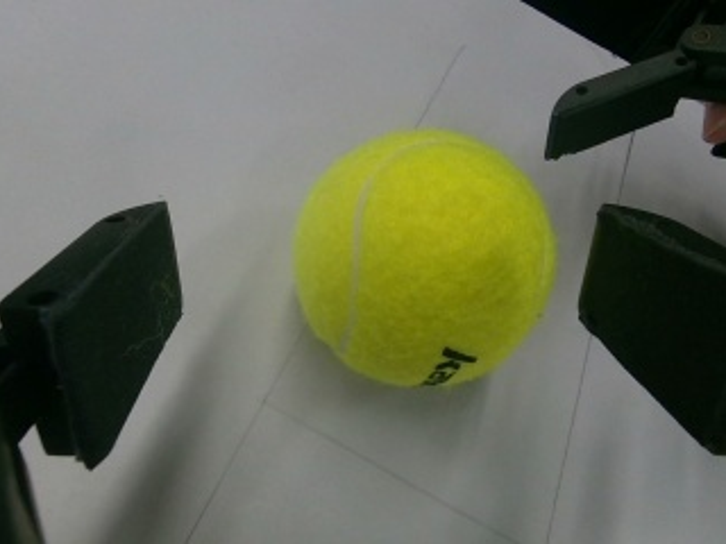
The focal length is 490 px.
Query: How wide does the hand have to open to take the tennis ball (centimetres)? Just the number.
Result: 6.1
Query: Find the distance between the tennis ball and the camera. [centimetres] Just the number.
Result: 10.0
